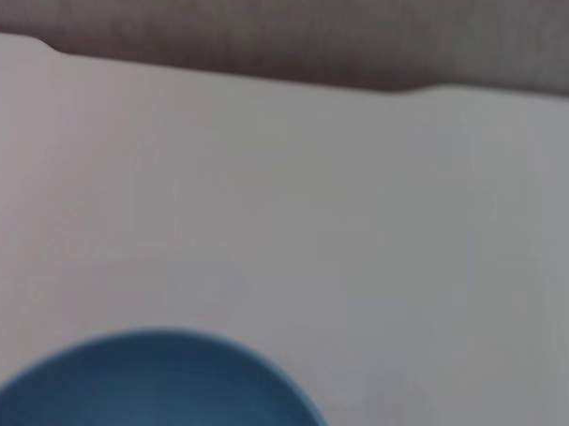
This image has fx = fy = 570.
Prompt: Which one is closer to the lens, the point at (296, 330) or the point at (232, 27), in this image? Reply in plain English.
Response: Going with the point at (296, 330).

Prompt: What's the difference between how far the point at (561, 74) is and how far the point at (304, 271) is from the camera? (in cm) Reply in plain English.
Response: Around 14.4 cm, I think.

Prompt: how far the point at (561, 74) from the point at (232, 27)
(in cm) Reply in plain English.
Response: Estimated: 29.2 cm.

Prompt: distance from camera to the point at (528, 195)? (in cm) Reply in plain English.
Response: Around 40.5 cm.

Prompt: Is the point at (334, 158) farther from the camera than the point at (30, 302)?
Response: Yes.

Prompt: Find the distance between the point at (296, 330) and the point at (528, 195). (in cm) Reply in plain English.
Response: Roughly 20.5 cm.

